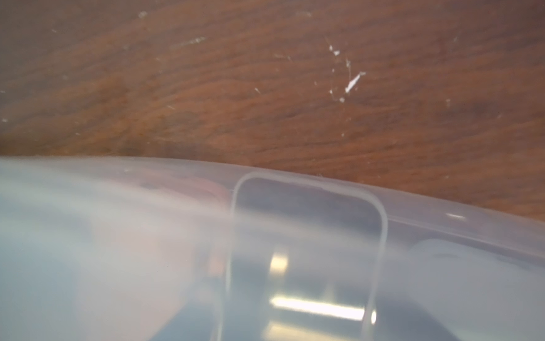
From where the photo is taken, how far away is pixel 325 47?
3.83 inches

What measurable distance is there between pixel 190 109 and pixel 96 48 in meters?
0.08

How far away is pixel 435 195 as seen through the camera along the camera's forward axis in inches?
3.67

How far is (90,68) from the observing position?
0.473 ft

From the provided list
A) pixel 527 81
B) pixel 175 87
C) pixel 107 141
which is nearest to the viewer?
pixel 527 81

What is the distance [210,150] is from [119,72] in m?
0.08

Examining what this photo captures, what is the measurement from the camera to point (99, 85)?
0.472ft

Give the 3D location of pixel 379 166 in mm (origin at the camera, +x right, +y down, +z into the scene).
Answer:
(52, -2, 97)

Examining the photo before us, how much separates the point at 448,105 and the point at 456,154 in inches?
0.82

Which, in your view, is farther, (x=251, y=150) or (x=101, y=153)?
(x=101, y=153)

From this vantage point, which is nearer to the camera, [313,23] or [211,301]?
[313,23]

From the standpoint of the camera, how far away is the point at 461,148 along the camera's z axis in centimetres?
8.7

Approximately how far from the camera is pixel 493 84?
81 millimetres

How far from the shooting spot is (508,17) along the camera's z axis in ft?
0.25

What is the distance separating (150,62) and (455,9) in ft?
0.51

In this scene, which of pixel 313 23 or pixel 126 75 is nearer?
pixel 313 23

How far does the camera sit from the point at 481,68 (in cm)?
8.1

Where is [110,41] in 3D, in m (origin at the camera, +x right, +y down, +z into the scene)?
(-0.101, -0.075, 0.136)

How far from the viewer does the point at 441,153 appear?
89 mm

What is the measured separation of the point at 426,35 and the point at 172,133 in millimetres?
139

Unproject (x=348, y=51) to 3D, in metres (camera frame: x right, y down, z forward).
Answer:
(0.035, -0.052, 0.095)

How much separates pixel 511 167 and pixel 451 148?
25 millimetres

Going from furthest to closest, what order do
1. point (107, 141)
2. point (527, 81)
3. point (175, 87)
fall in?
point (107, 141), point (175, 87), point (527, 81)
